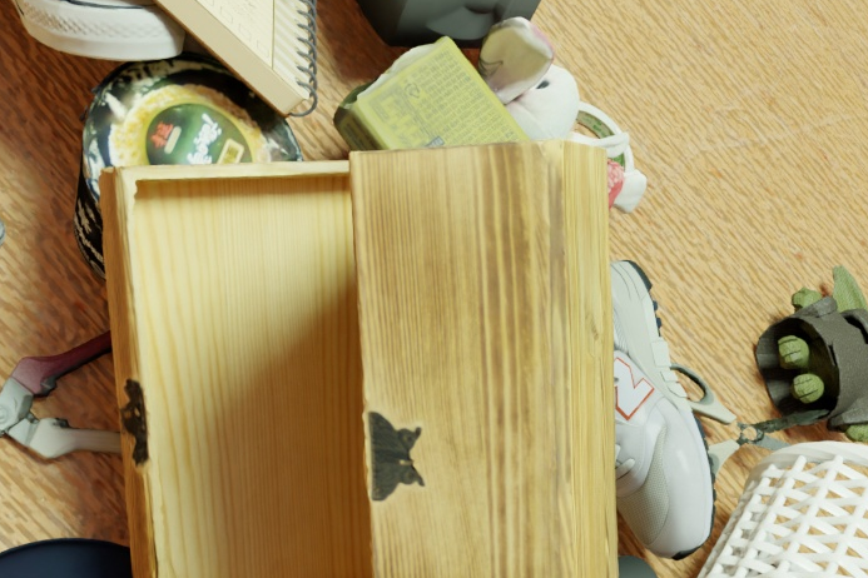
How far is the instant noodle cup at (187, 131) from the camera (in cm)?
72.0
